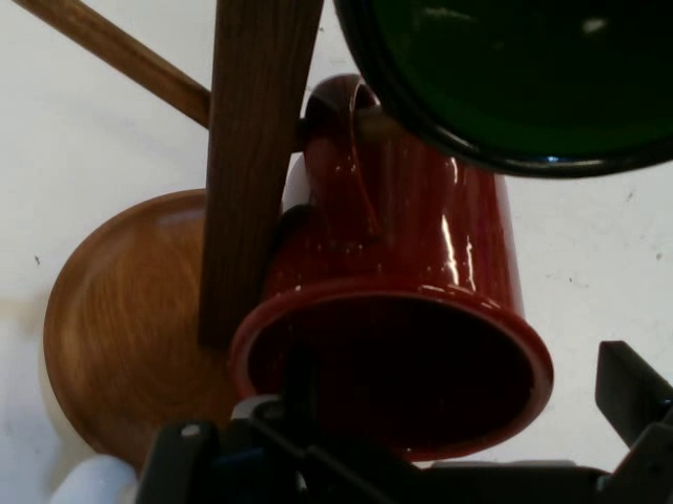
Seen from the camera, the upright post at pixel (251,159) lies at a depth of 17.6 cm.
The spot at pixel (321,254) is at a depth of 18.6 cm.
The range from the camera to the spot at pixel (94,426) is 25.0 cm.
